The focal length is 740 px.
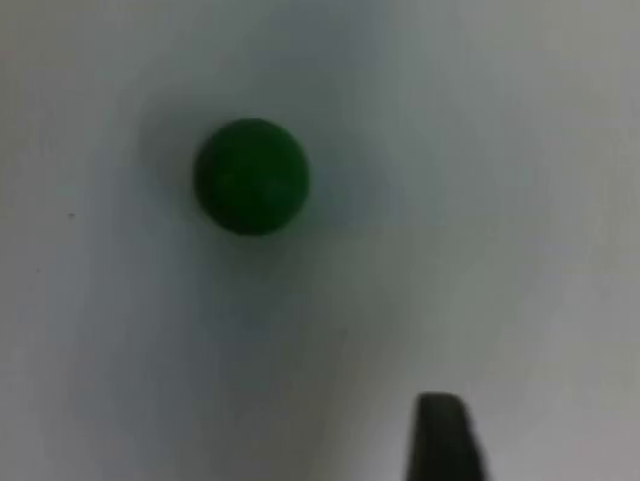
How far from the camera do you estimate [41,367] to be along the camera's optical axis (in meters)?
0.296

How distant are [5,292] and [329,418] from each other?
14.0cm

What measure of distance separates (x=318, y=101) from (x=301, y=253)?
2.57 inches

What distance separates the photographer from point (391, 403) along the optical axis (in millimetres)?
295

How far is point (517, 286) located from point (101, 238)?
17.1 cm

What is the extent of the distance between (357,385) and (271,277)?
0.182 ft

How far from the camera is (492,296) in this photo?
0.991ft

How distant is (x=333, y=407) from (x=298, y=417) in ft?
0.048

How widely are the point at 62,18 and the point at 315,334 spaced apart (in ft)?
0.564

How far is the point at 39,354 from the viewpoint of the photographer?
296mm

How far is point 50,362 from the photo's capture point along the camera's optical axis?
0.296 meters

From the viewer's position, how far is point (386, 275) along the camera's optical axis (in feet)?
0.994

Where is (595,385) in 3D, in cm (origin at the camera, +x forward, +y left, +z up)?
(29.7, -10.9, -5.7)

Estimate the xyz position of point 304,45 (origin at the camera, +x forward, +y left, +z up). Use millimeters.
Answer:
(318, 7, 83)

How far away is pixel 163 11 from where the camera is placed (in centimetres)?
31.9

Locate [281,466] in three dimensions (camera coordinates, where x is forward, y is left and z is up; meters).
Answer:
(0.292, 0.015, -0.089)

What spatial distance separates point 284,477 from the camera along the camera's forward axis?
11.46 inches

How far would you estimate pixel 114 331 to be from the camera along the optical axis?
0.978 feet
